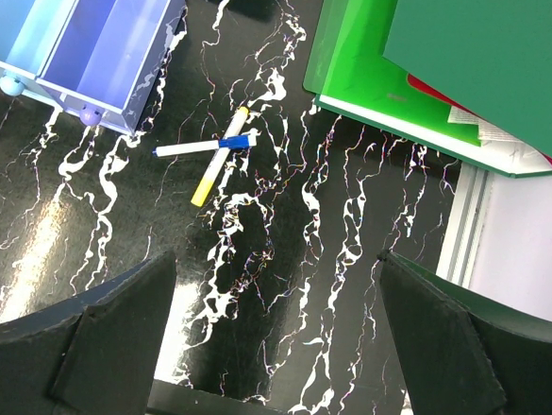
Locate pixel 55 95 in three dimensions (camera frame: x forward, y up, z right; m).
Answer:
(0.342, 0.103, -0.205)

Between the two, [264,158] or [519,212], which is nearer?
[264,158]

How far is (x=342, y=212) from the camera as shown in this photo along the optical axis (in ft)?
1.435

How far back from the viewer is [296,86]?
44.3 centimetres

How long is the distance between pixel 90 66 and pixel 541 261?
1.802 ft

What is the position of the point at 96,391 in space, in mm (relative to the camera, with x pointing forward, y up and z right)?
(87, -44, -43)

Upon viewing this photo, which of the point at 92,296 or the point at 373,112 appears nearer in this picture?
the point at 92,296

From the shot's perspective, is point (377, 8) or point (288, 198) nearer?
point (288, 198)

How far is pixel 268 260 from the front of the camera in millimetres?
416

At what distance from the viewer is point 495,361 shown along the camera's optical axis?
0.222 ft

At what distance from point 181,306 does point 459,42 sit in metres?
0.386

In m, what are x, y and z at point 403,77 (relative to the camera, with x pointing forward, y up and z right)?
(0.462, 0.162, 0.160)

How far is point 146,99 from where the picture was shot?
0.404 meters

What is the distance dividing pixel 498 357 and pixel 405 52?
31.8 cm

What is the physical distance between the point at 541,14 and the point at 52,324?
0.521m

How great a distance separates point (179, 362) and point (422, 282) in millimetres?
347

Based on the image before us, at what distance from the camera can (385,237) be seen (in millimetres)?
444

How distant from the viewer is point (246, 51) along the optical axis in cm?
43.7

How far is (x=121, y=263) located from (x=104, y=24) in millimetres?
260

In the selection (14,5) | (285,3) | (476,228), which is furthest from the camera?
(476,228)

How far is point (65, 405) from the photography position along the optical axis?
0.075 meters

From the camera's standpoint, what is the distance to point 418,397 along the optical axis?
107 mm

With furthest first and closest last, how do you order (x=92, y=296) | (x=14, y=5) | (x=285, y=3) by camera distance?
1. (x=285, y=3)
2. (x=14, y=5)
3. (x=92, y=296)
